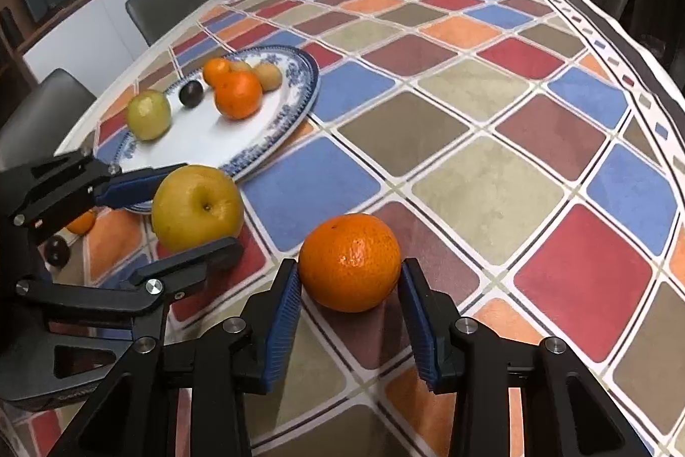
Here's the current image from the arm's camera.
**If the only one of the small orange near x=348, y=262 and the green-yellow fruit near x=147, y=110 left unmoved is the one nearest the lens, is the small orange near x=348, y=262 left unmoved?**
Yes.

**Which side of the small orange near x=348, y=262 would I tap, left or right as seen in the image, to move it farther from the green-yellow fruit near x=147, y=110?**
Left.

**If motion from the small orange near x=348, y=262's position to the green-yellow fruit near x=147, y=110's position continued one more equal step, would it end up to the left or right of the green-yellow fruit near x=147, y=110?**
Left.

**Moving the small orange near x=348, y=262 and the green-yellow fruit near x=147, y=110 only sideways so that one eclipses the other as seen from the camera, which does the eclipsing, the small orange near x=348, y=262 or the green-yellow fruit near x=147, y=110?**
The small orange.

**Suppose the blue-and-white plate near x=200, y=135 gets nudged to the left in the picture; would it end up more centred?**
No.

